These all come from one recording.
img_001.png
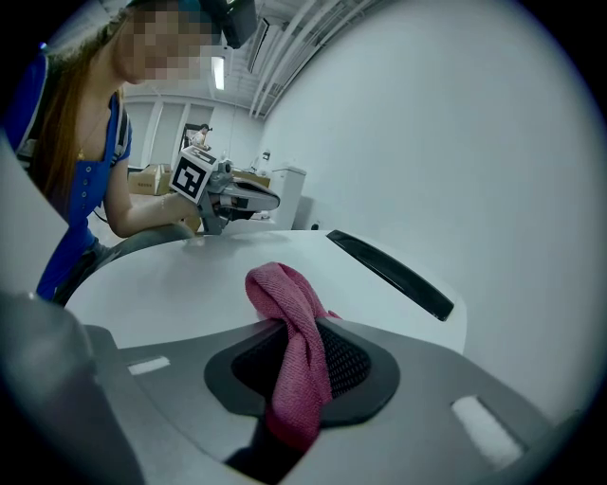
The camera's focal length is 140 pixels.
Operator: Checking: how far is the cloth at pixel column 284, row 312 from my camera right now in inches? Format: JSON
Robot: {"estimate_in": 3.0}
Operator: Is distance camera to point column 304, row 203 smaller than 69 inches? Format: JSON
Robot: {"estimate": true}
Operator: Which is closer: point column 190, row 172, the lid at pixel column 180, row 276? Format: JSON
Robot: {"estimate": "lid at pixel column 180, row 276"}
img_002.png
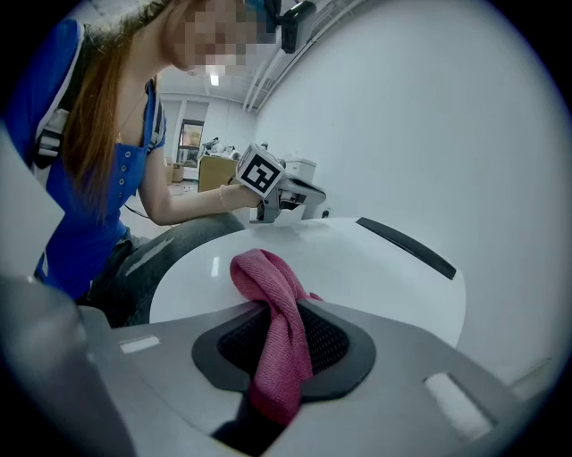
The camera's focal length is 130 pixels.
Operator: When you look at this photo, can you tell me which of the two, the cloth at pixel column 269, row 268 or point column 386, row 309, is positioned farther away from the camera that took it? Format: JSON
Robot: {"estimate": "point column 386, row 309"}
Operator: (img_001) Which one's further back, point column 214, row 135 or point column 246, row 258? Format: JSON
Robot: {"estimate": "point column 214, row 135"}
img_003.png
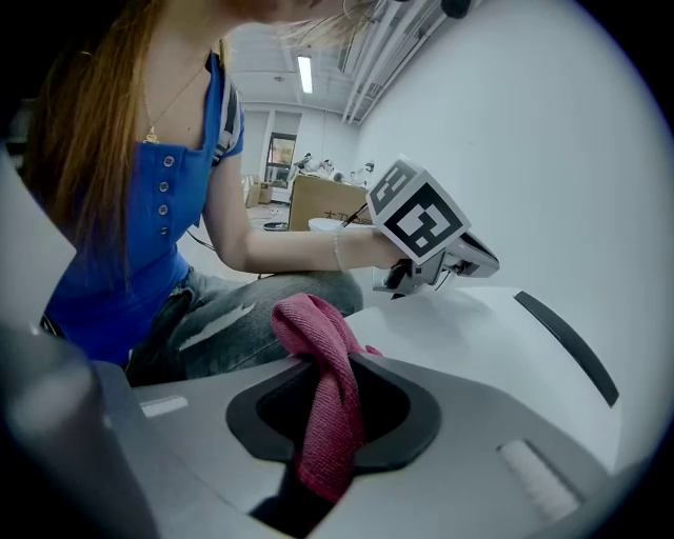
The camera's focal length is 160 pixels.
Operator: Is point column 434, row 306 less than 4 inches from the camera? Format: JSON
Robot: {"estimate": false}
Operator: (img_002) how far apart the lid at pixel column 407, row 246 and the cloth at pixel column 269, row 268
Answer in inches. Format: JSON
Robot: {"estimate_in": 13.4}
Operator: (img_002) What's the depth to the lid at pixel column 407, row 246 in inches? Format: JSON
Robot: {"estimate_in": 9.9}
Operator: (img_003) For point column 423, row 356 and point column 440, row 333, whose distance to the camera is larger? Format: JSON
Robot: {"estimate": "point column 440, row 333"}
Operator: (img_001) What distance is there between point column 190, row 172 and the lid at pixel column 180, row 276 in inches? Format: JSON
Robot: {"estimate_in": 6.5}
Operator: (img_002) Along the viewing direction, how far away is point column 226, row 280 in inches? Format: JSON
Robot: {"estimate_in": 5.4}
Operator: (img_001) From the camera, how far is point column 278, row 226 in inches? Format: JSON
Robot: {"estimate_in": 32.9}
